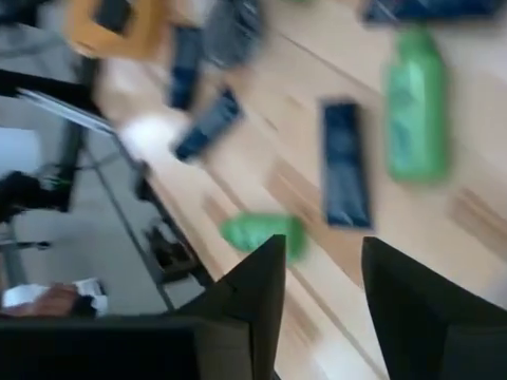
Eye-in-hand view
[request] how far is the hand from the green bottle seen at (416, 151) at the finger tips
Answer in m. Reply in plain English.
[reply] 0.135 m in a straight line.
